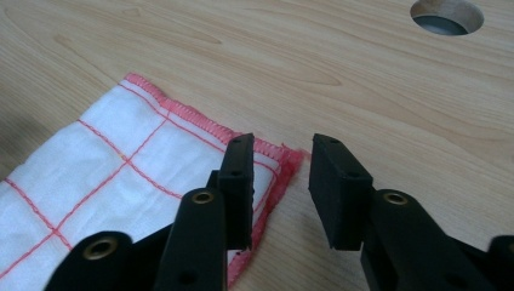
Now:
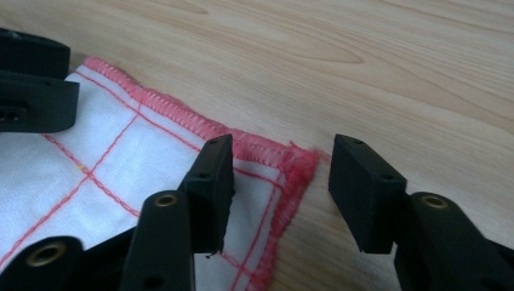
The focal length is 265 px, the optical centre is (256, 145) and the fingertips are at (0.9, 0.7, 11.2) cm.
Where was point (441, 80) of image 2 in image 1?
[400, 100]
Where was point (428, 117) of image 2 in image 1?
[388, 127]
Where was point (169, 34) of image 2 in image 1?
[190, 59]
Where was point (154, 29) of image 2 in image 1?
[179, 54]
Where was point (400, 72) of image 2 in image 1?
[369, 92]
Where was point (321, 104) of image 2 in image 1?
[307, 116]
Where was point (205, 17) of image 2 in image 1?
[219, 46]
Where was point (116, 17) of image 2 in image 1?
[149, 44]
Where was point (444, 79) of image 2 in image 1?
[402, 99]
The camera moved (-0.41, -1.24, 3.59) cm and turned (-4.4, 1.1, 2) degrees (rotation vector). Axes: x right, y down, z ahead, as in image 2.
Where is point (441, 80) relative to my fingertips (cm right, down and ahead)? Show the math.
In image 1: (400, 100)
Lens distortion: small
Without the rotation = (400, 100) rotated by (4.4, -1.1, -2) degrees = (394, 74)
Parallax in x = 394 - 441 = -47 px
Pixels from centre = 394 - 256 = 138 px
Depth = (focal length × move right - pixels from centre × move ahead) / parallax = (265 × (-0.41) - 138 × 3.59) / (-47) = (-108.65 - 495.42) / (-47) = -604.07 / (-47) = 12.9 cm
Right of the camera = (x - centre x) × depth / focal length = (441 - 256) × 12.9 / 265 = 9.0 cm
Down from the camera = (y - centre y) × depth / focal length = (80 - 145) × 12.9 / 265 = -3.2 cm
Offset = (right, down, depth) - fingertips = (9.0, -3.2, 12.9) - (0.9, 0.7, 11.2) = (8.1, -3.9, 1.7) cm
Would closing now pinch that exact spot? no
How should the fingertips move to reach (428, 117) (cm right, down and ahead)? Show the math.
In image 1: (388, 127)
Lens distortion: small
Without the rotation = (388, 127) rotated by (4.4, -1.1, -2) degrees = (382, 102)
Parallax in x = 382 - 428 = -46 px
Pixels from centre = 382 - 256 = 126 px
Depth = (focal length × move right - pixels from centre × move ahead) / parallax = (265 × (-0.41) - 126 × 3.59) / (-46) = (-108.65 - 452.34) / (-46) = -560.99 / (-46) = 12.2 cm
Right of the camera = (x - centre x) × depth / focal length = (428 - 256) × 12.2 / 265 = 7.9 cm
Down from the camera = (y - centre y) × depth / focal length = (117 - 145) × 12.2 / 265 = -1.3 cm
Offset = (right, down, depth) - fingertips = (7.9, -1.3, 12.2) - (0.9, 0.7, 11.2) = (7.0, -2.0, 1.0) cm
Would closing now pinch that exact spot? no
